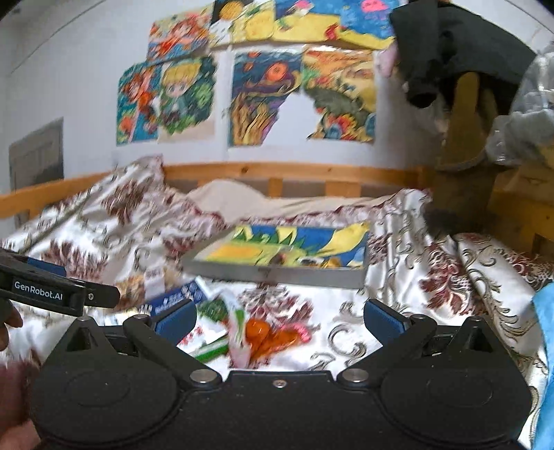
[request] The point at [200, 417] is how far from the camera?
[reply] about 1.7 inches
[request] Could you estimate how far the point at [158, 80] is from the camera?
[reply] about 33.0 inches
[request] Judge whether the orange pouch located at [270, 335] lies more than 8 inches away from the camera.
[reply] yes
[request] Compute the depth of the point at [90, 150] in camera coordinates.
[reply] about 38.3 inches
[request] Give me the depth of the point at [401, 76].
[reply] about 23.2 inches
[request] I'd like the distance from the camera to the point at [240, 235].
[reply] about 27.1 inches
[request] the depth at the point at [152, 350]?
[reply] about 2.5 inches
